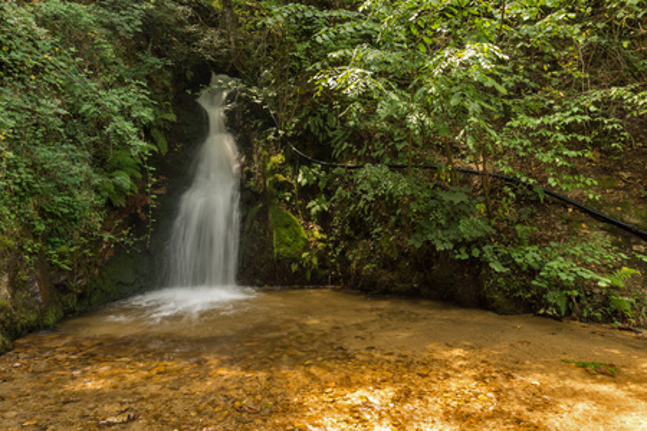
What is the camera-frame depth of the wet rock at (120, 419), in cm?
220.1
